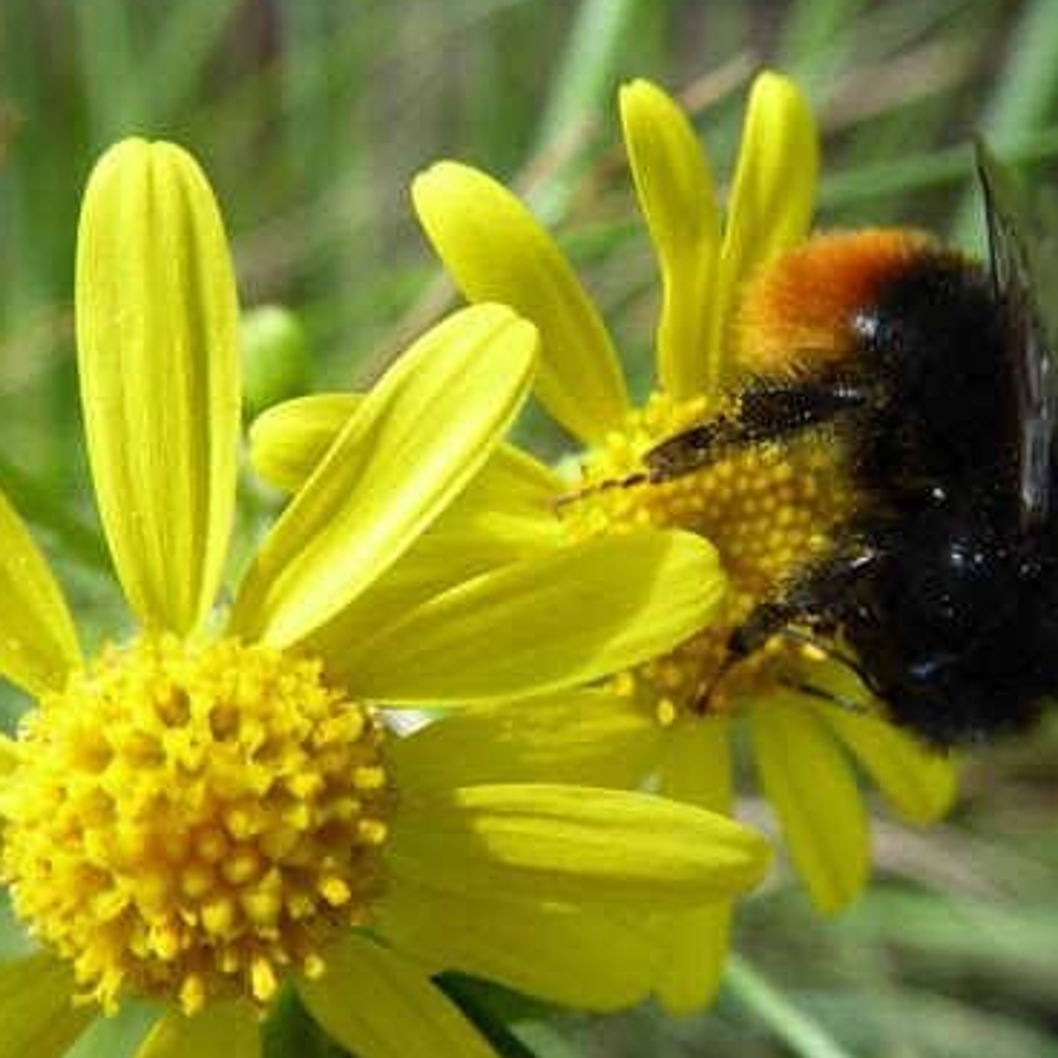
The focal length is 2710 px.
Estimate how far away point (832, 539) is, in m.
0.07
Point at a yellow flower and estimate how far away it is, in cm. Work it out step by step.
Pixel: (708, 498)
Opposite edges: (622, 93), (820, 904)
Size in the image = √((820 - 622)² + (904 - 93)²) = 835 px
Actual size ≈ 2.1 cm
Distance = focal length × actual size / size in the image = 2710 × 2.1 / 835 = 6.8 cm
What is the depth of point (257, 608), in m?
0.06
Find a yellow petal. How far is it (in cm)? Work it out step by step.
Pixel: (156, 378)
Opposite edges: (145, 142), (173, 631)
Size in the image = √((173 - 145)² + (631 - 142)²) = 490 px
Actual size ≈ 1.1 cm
Distance = focal length × actual size / size in the image = 2710 × 1.1 / 490 = 6.1 cm
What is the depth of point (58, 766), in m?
0.06
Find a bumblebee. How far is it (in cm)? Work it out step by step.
Pixel: (938, 467)
Opposite edges: (875, 231), (1007, 731)
Size in the image = √((1007 - 875)² + (731 - 231)²) = 517 px
Actual size ≈ 1.3 cm
Distance = focal length × actual size / size in the image = 2710 × 1.3 / 517 = 6.8 cm
